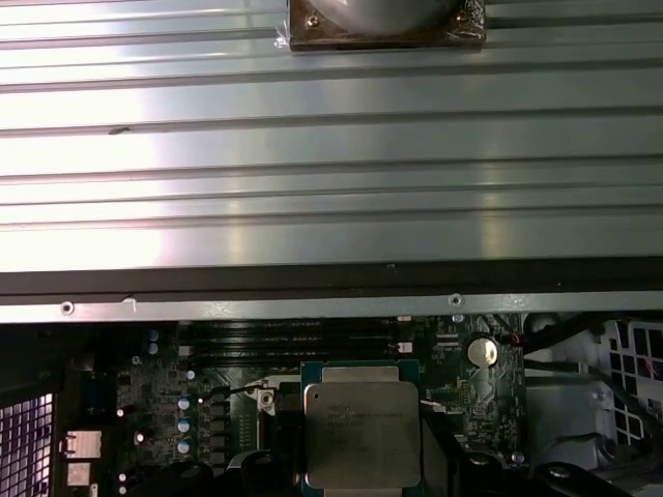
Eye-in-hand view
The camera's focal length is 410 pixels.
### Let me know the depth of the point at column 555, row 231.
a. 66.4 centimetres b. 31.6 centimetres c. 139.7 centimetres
b

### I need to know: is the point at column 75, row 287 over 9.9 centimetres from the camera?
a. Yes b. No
a

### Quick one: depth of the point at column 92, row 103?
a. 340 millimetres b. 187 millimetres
a

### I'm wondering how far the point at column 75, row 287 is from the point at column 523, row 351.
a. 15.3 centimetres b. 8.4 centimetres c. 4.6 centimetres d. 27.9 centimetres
d

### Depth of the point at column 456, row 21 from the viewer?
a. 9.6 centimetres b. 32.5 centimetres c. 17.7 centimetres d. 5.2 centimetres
b

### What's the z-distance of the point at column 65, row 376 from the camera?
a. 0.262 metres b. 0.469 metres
a

